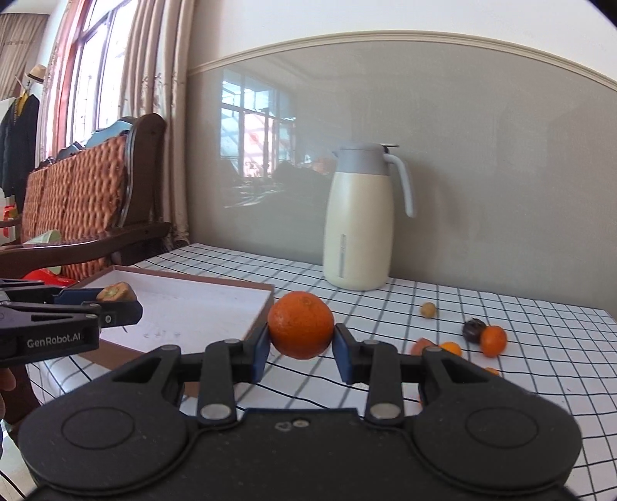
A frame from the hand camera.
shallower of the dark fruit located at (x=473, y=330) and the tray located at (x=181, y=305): the dark fruit
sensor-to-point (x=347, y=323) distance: 16.9 in
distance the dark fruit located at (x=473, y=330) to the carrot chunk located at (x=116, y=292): 17.1 in
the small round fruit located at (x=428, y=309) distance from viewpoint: 16.9 in
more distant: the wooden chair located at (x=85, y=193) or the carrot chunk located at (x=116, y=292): the wooden chair
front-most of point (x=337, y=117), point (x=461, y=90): point (x=461, y=90)
